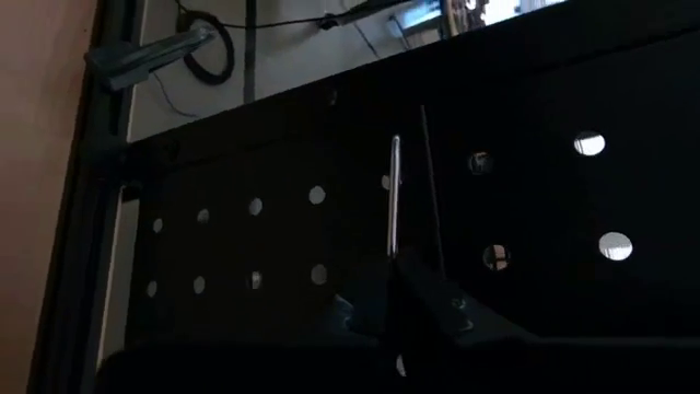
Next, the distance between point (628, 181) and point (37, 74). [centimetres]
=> 27.3 centimetres
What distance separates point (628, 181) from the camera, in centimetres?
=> 11.4 centimetres
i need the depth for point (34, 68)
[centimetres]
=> 18.6 centimetres
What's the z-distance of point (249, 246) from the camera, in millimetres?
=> 169 millimetres
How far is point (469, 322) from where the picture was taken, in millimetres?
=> 61 millimetres
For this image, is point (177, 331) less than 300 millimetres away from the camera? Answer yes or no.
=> Yes
